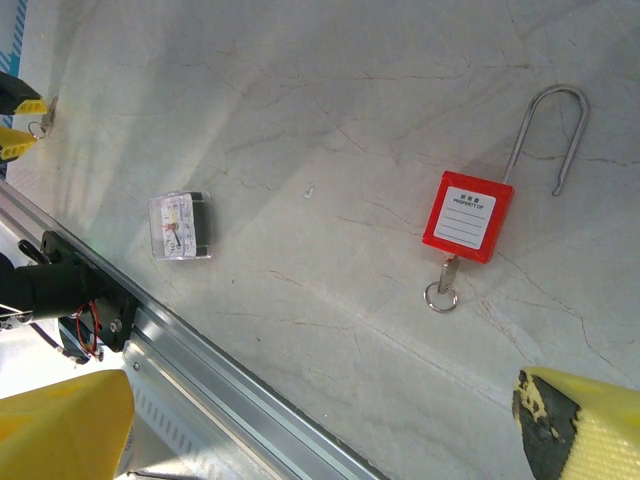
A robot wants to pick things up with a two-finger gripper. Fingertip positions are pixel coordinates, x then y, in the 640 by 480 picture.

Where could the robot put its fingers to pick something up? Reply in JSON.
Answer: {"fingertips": [[422, 203], [524, 232]]}

